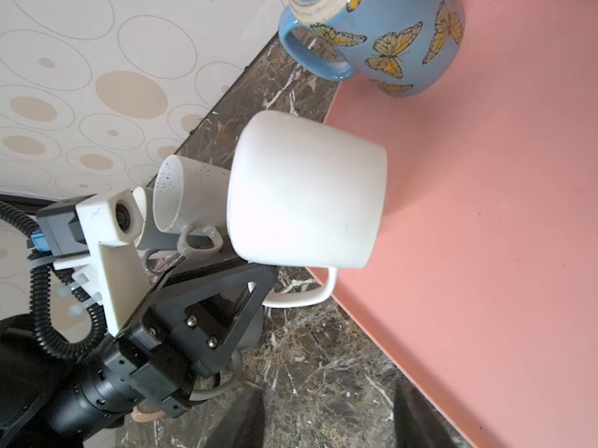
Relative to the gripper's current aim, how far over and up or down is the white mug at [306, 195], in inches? left 0.4 inches, up 1.1 inches
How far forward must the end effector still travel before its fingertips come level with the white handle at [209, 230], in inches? 11.1 inches
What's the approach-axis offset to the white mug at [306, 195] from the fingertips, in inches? 3.3 inches
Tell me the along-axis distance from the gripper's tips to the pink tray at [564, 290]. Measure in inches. 3.4 inches
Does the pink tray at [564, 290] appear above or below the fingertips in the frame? above
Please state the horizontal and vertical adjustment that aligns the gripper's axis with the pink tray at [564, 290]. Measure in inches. right 5.6 inches, down 1.2 inches
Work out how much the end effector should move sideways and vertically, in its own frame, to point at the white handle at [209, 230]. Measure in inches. left 5.6 inches, down 3.8 inches
